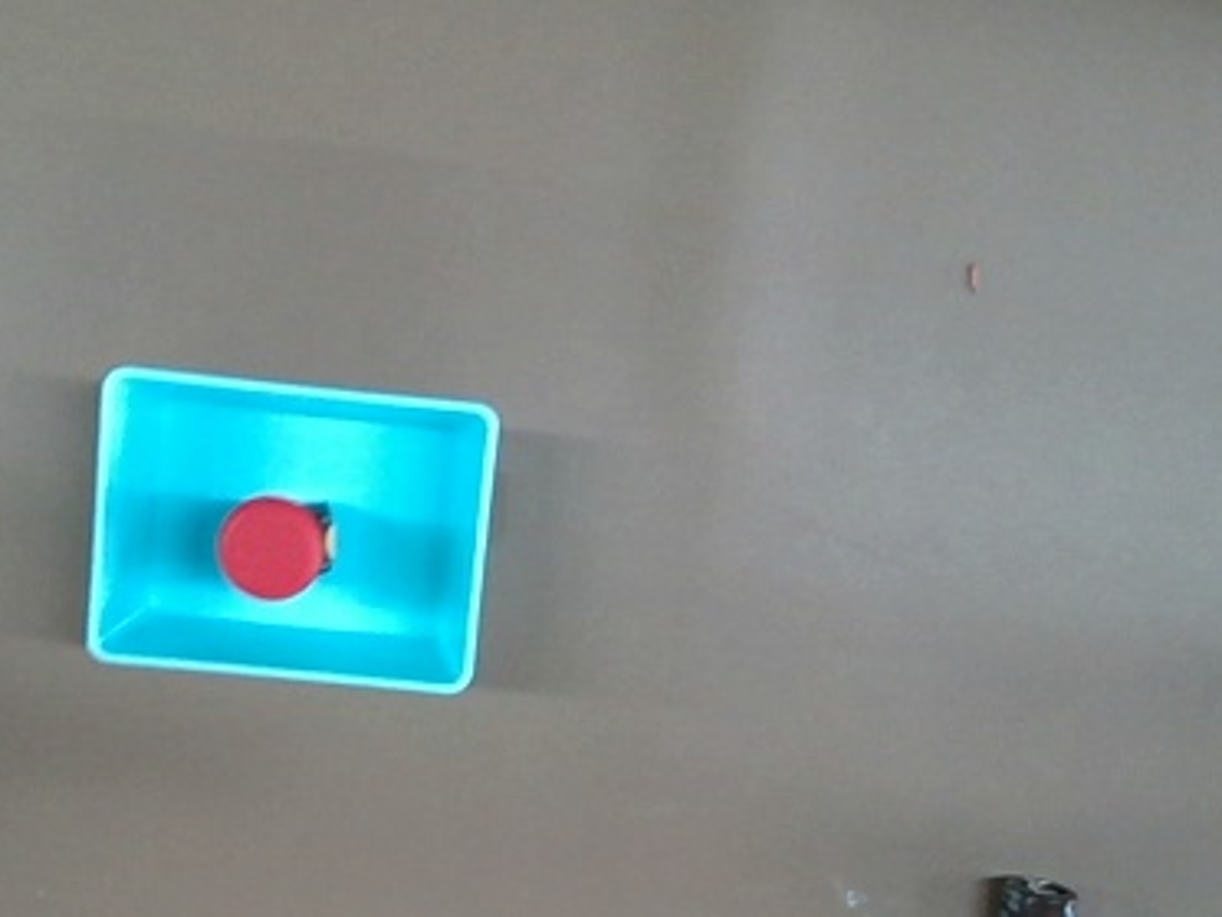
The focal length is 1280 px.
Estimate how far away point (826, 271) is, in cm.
53.3
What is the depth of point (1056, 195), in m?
0.531
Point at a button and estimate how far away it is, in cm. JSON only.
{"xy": [267, 550], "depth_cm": 46.3}
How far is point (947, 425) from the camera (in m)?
0.544
